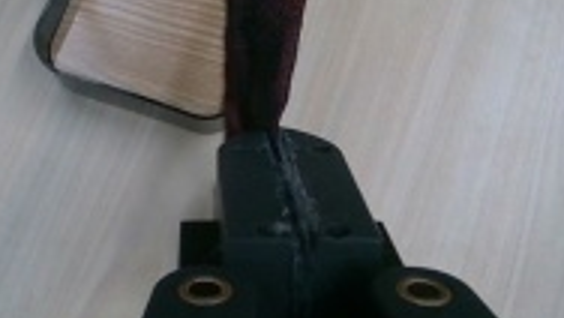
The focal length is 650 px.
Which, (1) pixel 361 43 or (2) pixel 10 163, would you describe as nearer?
(2) pixel 10 163

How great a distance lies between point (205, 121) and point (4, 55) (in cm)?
10.9

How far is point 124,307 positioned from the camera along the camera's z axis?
0.288 m

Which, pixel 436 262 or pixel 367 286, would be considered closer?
pixel 367 286

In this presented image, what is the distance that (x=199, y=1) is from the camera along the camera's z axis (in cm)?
31.3

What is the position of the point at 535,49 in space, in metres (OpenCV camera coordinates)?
(0.124, -0.054, 0.335)

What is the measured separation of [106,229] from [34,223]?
0.033 meters

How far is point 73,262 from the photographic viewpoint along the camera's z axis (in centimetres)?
29.0

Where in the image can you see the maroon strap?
[268,10]

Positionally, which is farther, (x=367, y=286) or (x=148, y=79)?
(x=148, y=79)

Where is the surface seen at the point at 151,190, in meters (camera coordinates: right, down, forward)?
(-0.061, 0.015, 0.300)

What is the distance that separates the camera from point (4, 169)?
0.294 m

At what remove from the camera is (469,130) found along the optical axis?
0.323 metres

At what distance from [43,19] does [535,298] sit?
0.257m

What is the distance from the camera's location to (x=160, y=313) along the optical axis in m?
0.069

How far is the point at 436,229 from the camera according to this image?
311 mm

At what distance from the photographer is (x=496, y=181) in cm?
31.9
